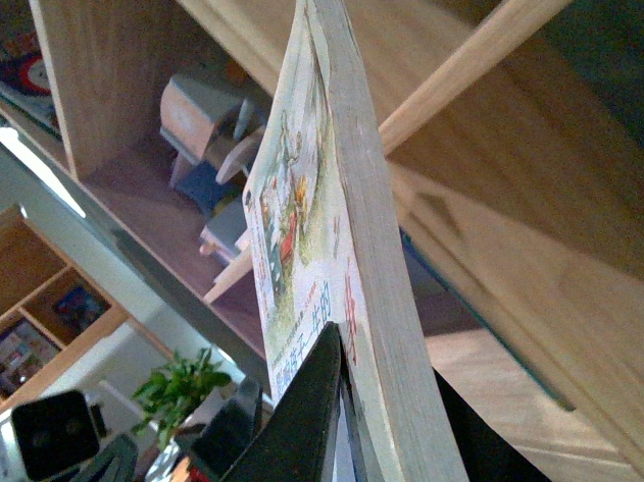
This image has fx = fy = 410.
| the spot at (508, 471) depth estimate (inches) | 2.3 |
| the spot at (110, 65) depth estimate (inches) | 22.0 |
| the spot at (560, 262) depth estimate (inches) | 12.5 |
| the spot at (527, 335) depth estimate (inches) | 11.8 |
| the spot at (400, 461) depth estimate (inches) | 2.4 |
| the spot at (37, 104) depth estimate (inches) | 26.8 |
